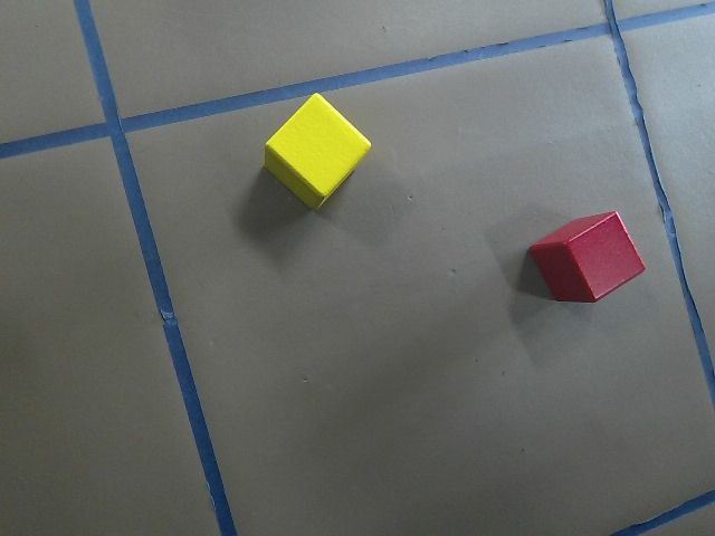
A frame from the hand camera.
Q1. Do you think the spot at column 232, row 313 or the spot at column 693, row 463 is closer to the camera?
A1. the spot at column 232, row 313

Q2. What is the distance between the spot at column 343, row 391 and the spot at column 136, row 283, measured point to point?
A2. 16.0 centimeters

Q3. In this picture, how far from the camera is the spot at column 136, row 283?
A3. 35.0 centimeters

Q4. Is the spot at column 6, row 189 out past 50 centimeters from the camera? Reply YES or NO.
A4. NO

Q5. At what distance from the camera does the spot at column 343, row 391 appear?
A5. 37.1 centimeters

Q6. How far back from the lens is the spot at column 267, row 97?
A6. 37.3 centimeters

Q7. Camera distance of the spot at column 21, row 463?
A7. 33.1 centimeters

